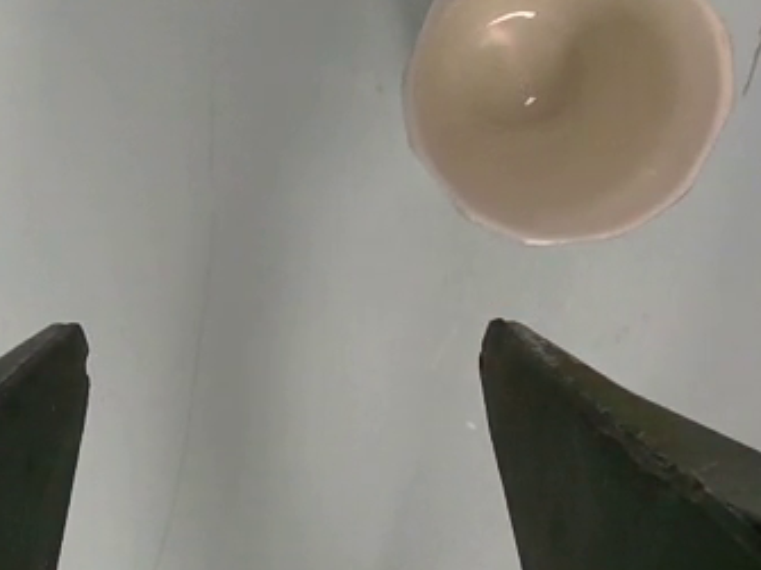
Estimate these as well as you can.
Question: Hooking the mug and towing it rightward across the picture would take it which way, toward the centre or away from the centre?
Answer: Away from the centre.

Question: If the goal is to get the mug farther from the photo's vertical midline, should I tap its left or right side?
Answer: Left.

